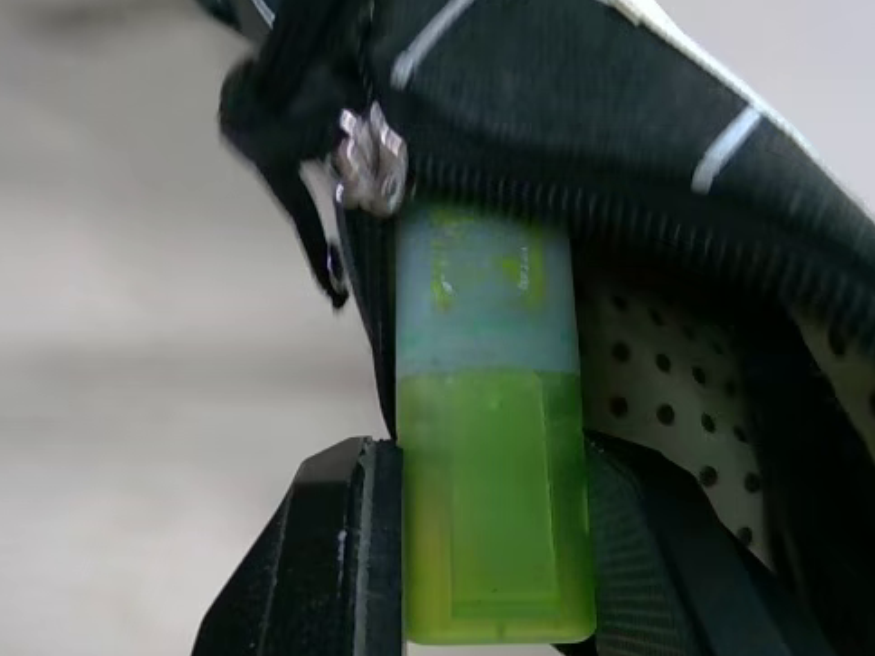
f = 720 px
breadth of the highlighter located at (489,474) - 2.4 centimetres
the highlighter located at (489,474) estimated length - 5.4 centimetres
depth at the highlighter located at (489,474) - 8.7 centimetres
